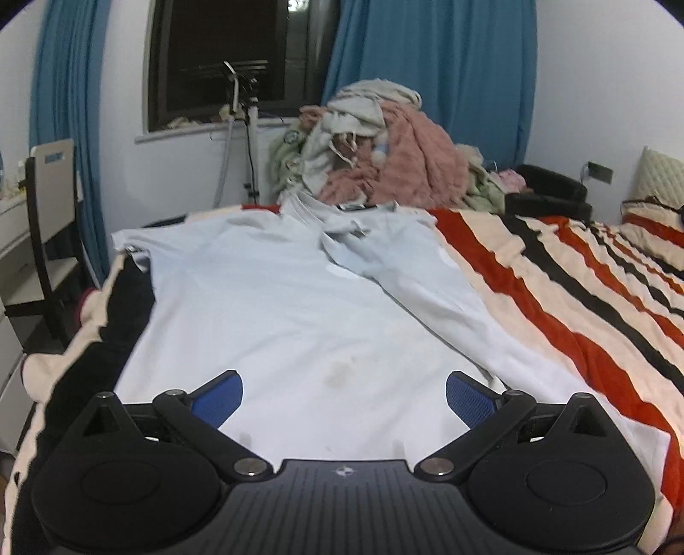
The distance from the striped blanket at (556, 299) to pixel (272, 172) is 136.0 cm.
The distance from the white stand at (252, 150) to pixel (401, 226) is 98.9 cm.
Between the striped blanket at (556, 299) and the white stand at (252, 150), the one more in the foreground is the striped blanket.
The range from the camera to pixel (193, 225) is 49.6 cm.
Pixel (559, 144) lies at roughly 153.8 cm from the camera.
